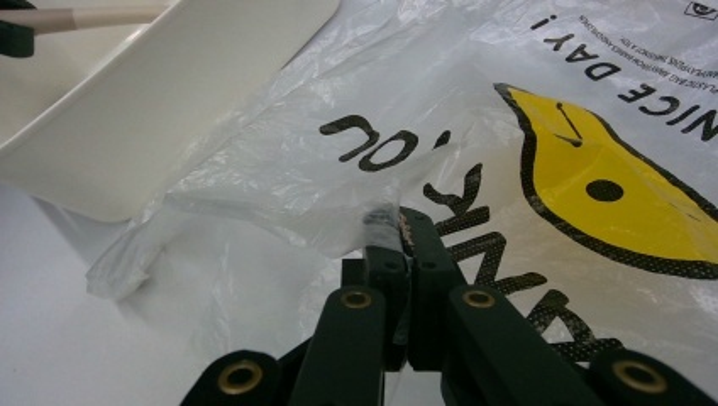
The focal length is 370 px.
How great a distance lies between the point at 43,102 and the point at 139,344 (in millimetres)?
257

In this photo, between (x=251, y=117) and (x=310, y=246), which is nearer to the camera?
(x=310, y=246)

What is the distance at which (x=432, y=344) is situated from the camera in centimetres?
7.8

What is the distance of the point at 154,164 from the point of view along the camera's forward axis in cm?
23.5

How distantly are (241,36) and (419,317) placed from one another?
22.1cm

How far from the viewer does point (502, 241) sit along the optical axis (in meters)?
0.185

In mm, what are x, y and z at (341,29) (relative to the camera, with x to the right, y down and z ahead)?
(-14, -136, 287)

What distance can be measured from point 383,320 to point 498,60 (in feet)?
0.731

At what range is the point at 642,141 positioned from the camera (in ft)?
0.622

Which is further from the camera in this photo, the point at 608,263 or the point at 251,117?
the point at 251,117

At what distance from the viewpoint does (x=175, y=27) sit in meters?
0.196

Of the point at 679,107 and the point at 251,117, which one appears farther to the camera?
the point at 251,117

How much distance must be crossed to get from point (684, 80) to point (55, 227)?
16.29 inches

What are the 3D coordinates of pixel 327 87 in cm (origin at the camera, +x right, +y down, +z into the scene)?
(-2.2, -8.3, 26.3)

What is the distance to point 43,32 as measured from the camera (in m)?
0.259

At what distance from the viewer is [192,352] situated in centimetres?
20.2

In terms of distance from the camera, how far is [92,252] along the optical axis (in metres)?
0.250

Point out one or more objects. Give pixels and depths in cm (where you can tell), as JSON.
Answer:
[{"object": "clear plastic bag", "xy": [508, 102]}, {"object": "tub", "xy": [170, 83], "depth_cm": 21.2}]
